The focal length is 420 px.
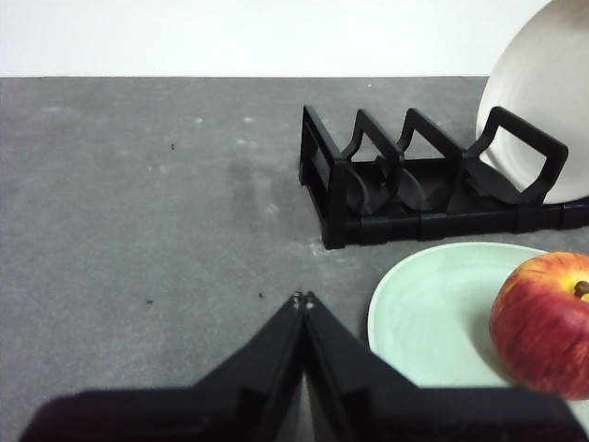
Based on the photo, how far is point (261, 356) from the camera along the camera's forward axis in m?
0.090

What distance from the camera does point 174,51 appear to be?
2.211 feet

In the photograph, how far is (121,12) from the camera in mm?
632

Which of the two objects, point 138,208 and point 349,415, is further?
point 138,208

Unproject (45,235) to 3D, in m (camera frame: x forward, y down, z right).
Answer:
(0.336, 0.011, -0.193)

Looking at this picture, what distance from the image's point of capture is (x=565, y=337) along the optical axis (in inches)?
7.78

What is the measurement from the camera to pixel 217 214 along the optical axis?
0.372 m

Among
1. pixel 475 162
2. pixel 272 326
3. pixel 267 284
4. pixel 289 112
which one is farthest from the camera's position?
pixel 289 112

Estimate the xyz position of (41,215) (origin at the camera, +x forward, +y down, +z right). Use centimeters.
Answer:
(35.7, -0.4, -20.9)

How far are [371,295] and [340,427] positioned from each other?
0.230 meters

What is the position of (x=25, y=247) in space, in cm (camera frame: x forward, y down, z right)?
(32.3, 2.0, -20.0)

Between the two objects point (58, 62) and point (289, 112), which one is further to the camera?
point (58, 62)

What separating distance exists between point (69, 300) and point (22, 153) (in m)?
0.244

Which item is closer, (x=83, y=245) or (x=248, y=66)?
(x=83, y=245)

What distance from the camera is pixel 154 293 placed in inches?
11.44

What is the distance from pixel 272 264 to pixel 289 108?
340 millimetres

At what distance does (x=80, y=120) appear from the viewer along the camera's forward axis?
1.719ft

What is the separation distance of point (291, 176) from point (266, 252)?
12.6 centimetres

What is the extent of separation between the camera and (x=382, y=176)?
1.378 feet

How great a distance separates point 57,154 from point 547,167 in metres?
0.466

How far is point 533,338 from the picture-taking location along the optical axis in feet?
0.684

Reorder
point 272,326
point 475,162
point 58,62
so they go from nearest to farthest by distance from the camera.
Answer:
1. point 272,326
2. point 475,162
3. point 58,62

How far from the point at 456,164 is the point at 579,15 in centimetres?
20.2
